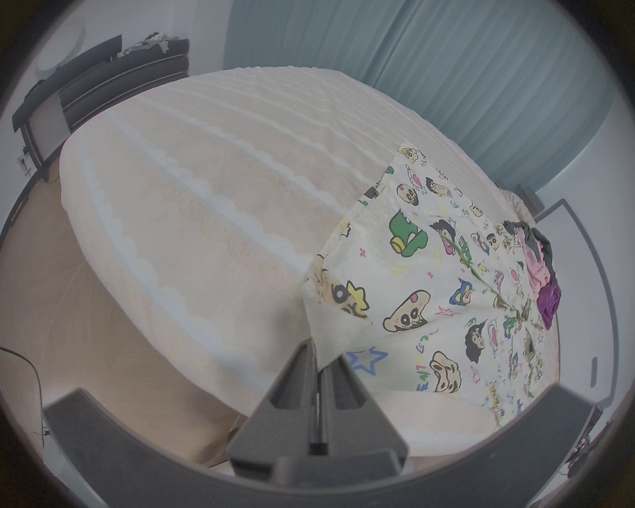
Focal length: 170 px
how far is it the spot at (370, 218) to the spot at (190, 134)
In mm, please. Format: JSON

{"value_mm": 237}

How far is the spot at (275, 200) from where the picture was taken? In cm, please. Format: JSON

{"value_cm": 14.4}

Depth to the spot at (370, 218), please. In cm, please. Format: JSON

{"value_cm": 16.9}

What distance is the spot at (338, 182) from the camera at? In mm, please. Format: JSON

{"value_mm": 186}

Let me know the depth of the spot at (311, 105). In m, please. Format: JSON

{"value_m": 0.294}

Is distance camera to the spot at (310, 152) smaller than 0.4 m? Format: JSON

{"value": true}

